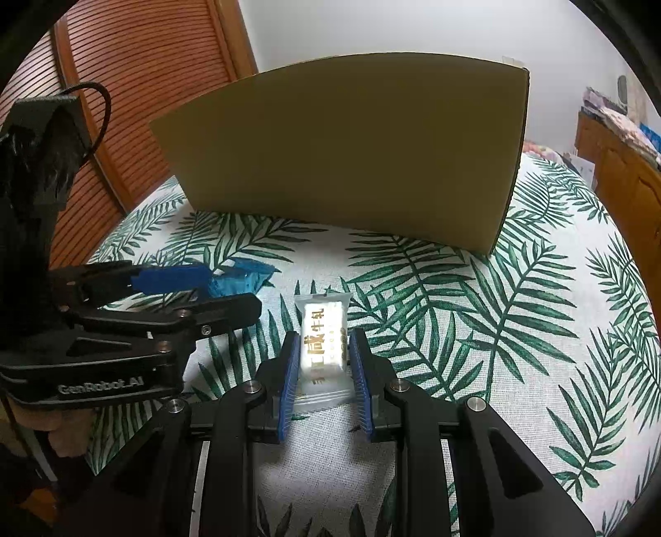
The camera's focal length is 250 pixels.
Q1. Which object, the leaf-print tablecloth at (517, 331) or pixel (457, 272), has more distance to the camera?
A1. Pixel (457, 272)

Q2. please estimate depth for pixel (218, 228)
A2. ~9.1in

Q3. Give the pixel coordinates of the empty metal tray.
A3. No empty metal tray in view, so I can't say.

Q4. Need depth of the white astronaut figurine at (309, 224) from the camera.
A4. This photo doesn't show any white astronaut figurine.

Q5. Locate the box wall with one point.
A5. (351, 149)

